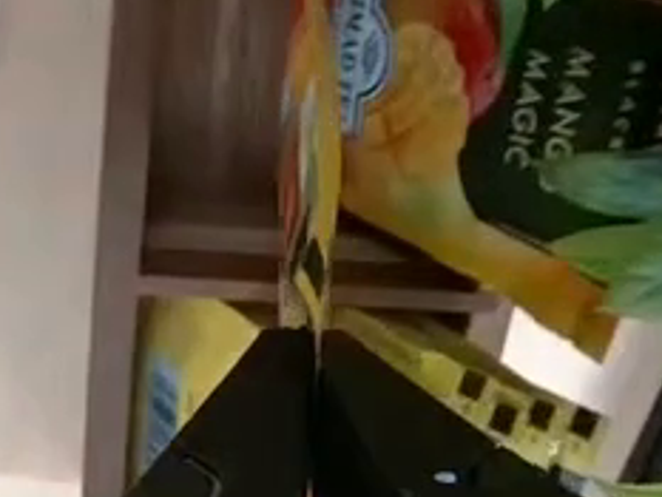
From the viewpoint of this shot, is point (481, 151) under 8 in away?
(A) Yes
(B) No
(A) Yes

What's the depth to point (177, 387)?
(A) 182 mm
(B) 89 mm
(A) 182 mm

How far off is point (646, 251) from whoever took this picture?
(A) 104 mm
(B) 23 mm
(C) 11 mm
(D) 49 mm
(A) 104 mm

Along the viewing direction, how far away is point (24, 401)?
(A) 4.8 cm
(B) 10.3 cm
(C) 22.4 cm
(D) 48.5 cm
(C) 22.4 cm

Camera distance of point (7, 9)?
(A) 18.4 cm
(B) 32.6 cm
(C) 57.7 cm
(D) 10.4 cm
(A) 18.4 cm

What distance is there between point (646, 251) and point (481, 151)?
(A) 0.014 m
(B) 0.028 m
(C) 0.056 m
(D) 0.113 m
(C) 0.056 m

